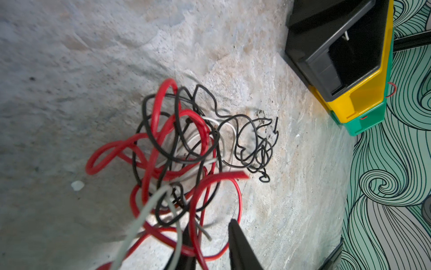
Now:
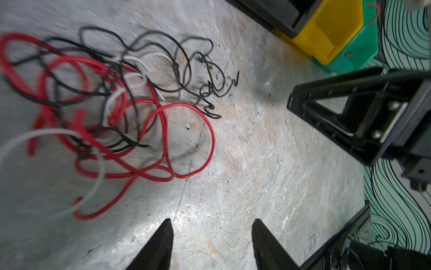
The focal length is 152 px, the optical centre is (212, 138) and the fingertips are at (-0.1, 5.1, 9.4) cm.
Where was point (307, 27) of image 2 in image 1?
[342, 96]
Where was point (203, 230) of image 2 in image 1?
out of view
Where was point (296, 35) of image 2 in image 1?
[331, 101]
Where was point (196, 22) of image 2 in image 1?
[261, 80]
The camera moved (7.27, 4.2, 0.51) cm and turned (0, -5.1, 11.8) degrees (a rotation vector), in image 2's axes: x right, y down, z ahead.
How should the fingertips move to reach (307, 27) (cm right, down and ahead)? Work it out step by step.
In image 1: (342, 96)
Lens distortion: small
With the camera's turn undone = (342, 96) rotated by (0, 5.1, -11.8) degrees = (355, 63)
Shift in x = 355 − 307 = 48 px
Pixels from centre = 355 − 212 = 143 px
Depth = (focal length × move right − pixels from centre × move ahead) ÷ shift = (152 × 7.27 − 143 × 0.51) ÷ 48 = (1105.04 − 72.93) ÷ 48 = 1032.11 ÷ 48 = 21.5 cm
Right of the camera ≈ 13.6 cm
Down from the camera ≈ -14.8 cm
Offset = (right, down, depth) − fingertips = (13.6, -14.8, 21.5) − (-0.1, 5.1, 9.4) = (13.7, -19.9, 12.1) cm
Between the fingers? no
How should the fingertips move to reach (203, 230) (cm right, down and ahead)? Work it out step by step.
In image 1: out of view, so can't triangulate
Estimated depth ≈ 15.7 cm
Right of the camera ≈ -0.9 cm
Down from the camera ≈ 8.8 cm
Offset = (right, down, depth) − fingertips = (-0.9, 8.8, 15.7) − (-0.1, 5.1, 9.4) = (-0.8, 3.7, 6.3) cm
Between the fingers? no
